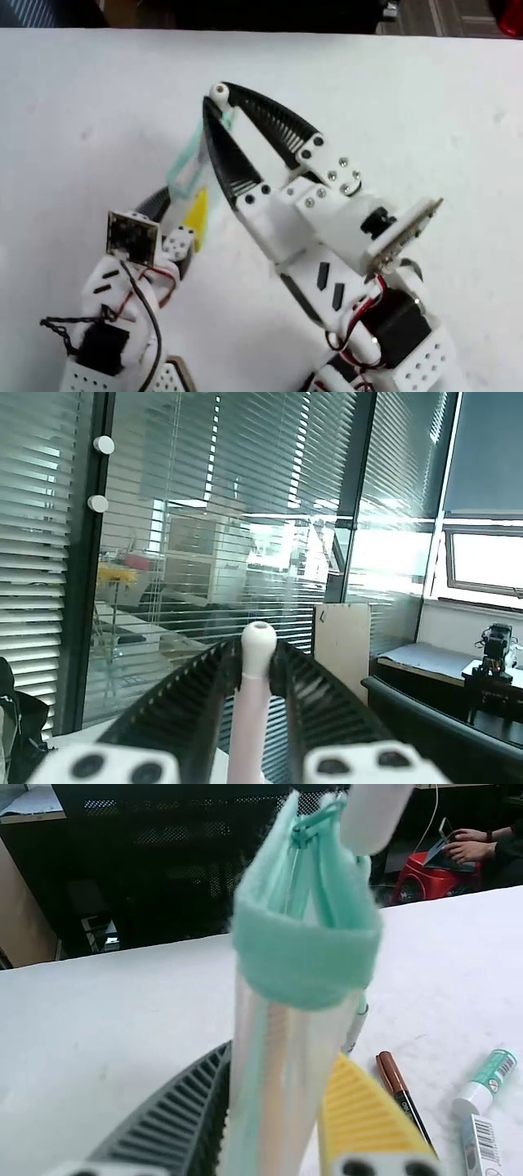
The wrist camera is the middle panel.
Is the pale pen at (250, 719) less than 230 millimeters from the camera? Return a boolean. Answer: True
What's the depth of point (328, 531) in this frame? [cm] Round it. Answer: 133
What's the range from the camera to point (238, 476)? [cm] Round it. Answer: 98
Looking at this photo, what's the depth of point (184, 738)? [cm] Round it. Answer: 9
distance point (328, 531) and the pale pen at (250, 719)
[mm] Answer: 1243
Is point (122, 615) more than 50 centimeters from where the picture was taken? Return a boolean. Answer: True
